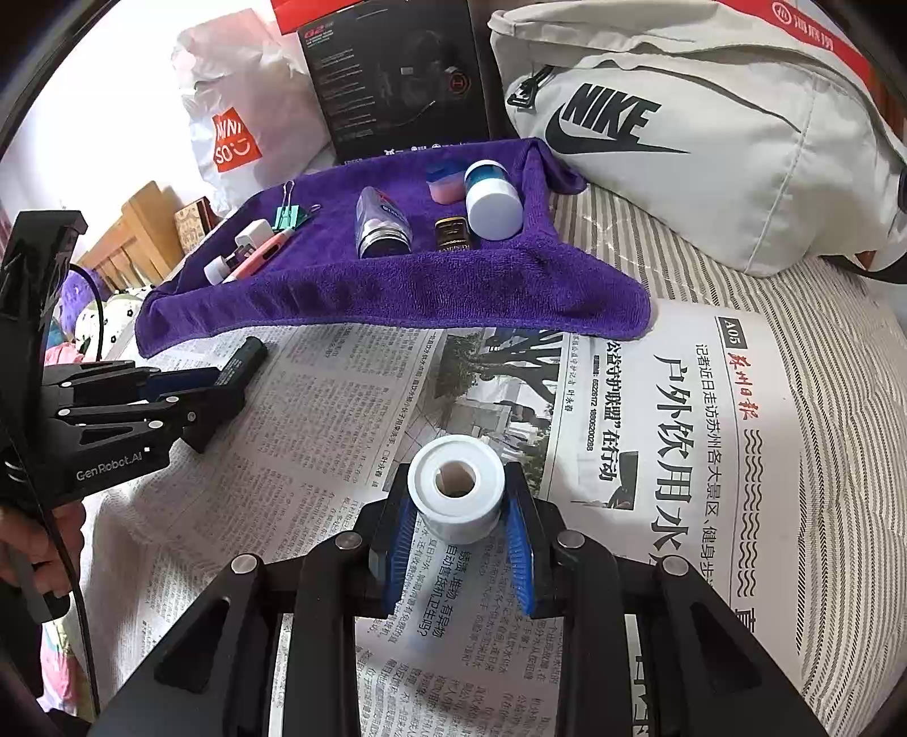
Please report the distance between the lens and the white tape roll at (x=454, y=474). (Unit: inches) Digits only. 4.2
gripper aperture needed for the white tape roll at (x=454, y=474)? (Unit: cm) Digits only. 2.8
